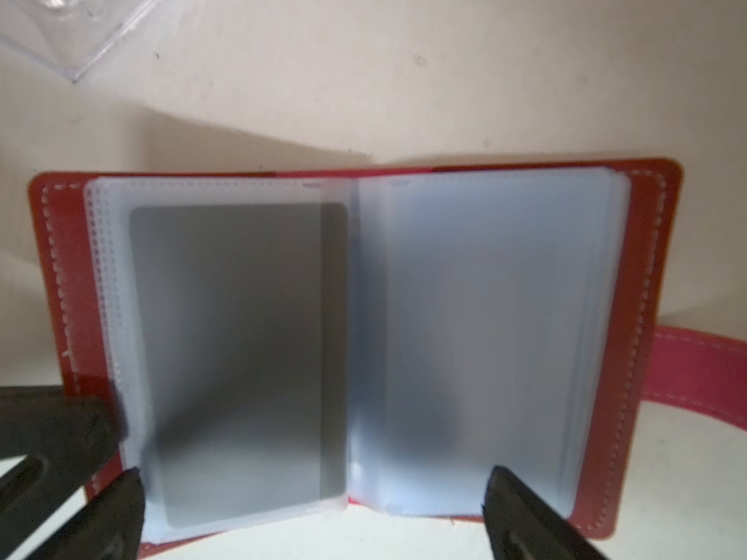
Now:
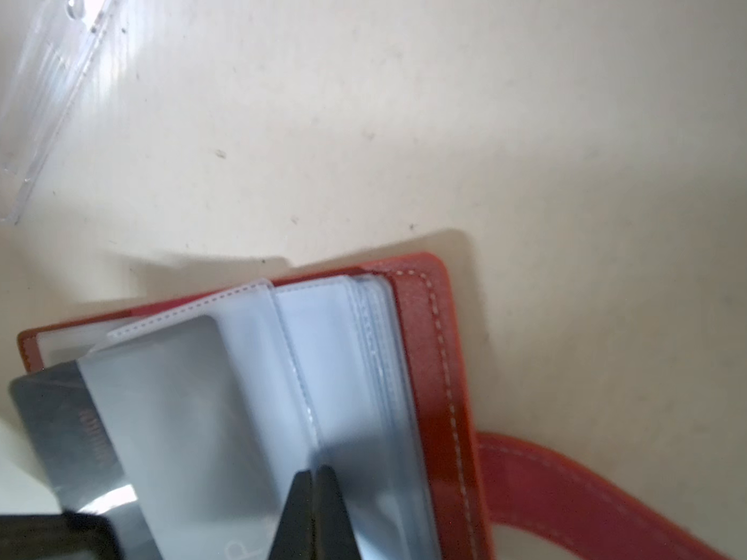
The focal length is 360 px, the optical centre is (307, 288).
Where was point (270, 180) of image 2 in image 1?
[473, 100]
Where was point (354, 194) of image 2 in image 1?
[551, 130]
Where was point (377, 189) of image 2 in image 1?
[572, 130]
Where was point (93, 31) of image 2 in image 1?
out of view
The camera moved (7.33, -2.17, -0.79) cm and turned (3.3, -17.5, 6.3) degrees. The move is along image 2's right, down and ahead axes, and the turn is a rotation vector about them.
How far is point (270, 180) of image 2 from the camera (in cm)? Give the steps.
Same point in image 1: (473, 100)
Lens distortion: small, but non-square pixels can throw off triangulation
Estimated depth ~ 8.7 cm
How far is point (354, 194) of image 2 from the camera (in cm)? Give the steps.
Same point in image 1: (551, 130)
Lens distortion: small, but non-square pixels can throw off triangulation
Estimated depth ~ 8.1 cm
